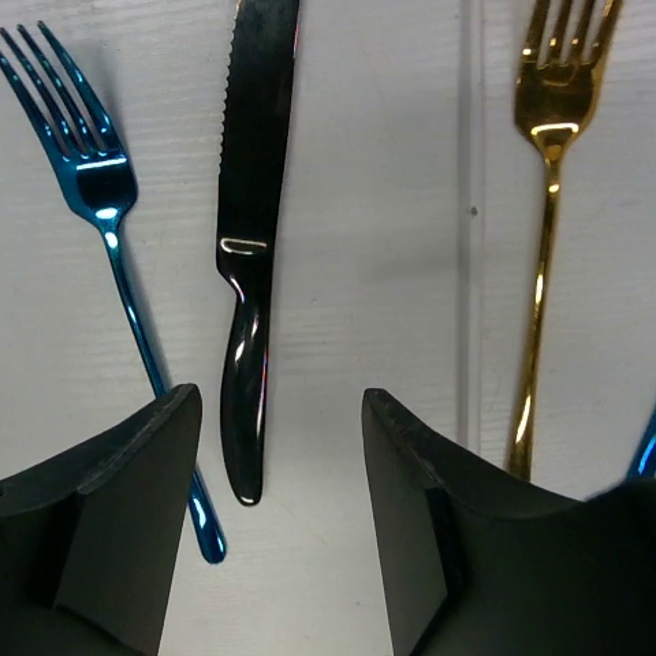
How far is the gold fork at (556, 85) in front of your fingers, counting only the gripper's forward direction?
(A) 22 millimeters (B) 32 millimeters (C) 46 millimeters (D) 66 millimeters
(D) 66 millimeters
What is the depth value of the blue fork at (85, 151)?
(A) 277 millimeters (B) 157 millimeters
(B) 157 millimeters
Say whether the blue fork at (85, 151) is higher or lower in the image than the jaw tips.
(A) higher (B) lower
(A) higher
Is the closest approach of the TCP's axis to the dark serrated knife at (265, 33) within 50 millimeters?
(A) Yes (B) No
(B) No
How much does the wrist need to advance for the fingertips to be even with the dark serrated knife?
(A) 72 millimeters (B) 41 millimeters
(A) 72 millimeters
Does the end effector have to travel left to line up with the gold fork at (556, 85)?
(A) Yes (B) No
(B) No
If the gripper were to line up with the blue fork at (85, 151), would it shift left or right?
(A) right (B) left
(B) left
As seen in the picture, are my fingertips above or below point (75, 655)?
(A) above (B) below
(A) above
